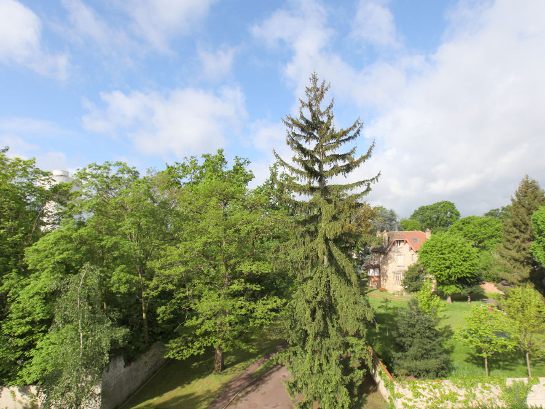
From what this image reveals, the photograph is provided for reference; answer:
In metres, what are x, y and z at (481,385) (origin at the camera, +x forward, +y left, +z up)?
(11.90, -9.82, -8.52)

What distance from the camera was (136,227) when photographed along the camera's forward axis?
53.7ft

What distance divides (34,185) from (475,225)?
7587 cm

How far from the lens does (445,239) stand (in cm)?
3087

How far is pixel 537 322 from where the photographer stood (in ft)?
41.6

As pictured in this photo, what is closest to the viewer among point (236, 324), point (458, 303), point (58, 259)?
point (58, 259)

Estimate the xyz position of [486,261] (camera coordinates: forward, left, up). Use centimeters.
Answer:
(3371, -2857, -764)

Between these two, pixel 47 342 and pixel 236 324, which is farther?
pixel 236 324

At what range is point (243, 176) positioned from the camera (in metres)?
24.9

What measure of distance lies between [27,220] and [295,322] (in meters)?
15.9

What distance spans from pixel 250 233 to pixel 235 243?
1395mm

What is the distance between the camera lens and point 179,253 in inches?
602

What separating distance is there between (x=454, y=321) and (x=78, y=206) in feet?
101

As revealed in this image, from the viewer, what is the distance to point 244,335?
55.6ft

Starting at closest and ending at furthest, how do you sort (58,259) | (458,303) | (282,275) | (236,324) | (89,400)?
(89,400), (58,259), (236,324), (282,275), (458,303)

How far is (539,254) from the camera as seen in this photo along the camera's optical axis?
18.4 meters

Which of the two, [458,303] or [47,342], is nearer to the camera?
[47,342]

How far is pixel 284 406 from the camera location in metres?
13.6

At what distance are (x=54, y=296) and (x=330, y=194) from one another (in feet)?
48.9

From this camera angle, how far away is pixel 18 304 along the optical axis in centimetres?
1272

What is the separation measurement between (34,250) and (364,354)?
16.9 metres

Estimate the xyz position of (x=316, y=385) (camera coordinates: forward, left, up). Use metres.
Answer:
(11.70, -2.02, -8.19)

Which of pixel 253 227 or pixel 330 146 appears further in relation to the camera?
pixel 253 227
